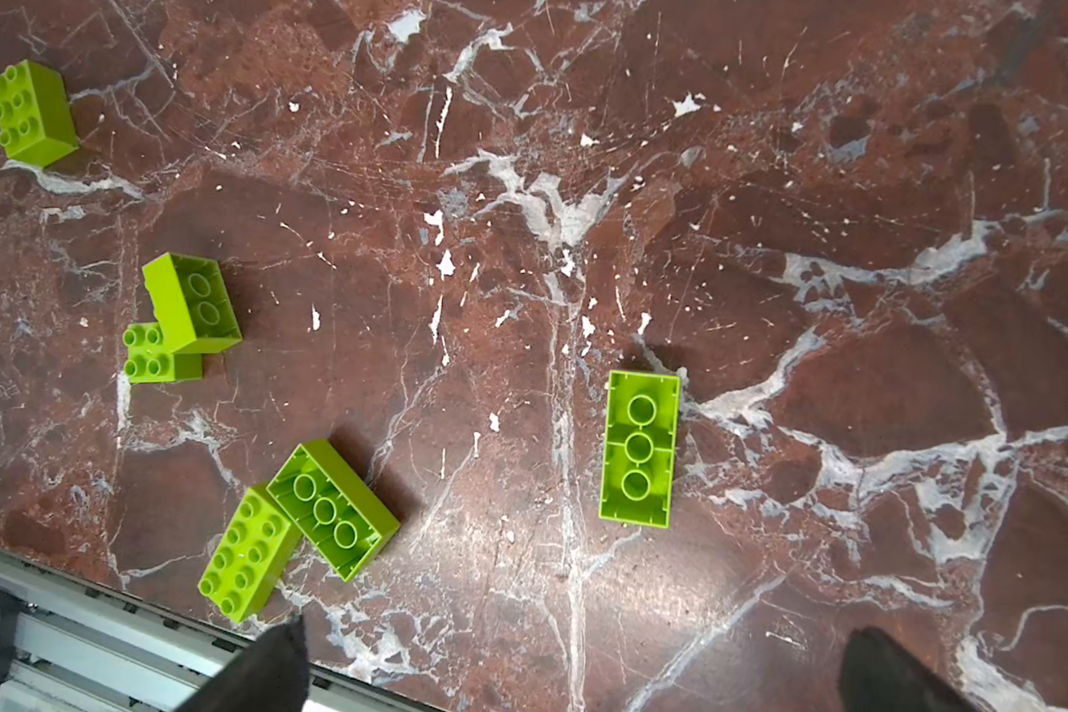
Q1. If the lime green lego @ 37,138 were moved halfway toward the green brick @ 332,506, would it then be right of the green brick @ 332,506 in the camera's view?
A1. No

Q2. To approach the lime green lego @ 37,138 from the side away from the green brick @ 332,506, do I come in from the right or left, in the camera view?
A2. Left

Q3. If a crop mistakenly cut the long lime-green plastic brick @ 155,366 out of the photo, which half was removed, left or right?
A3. Left

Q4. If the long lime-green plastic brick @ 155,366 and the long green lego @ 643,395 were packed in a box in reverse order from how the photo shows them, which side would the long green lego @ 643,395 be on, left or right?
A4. Left

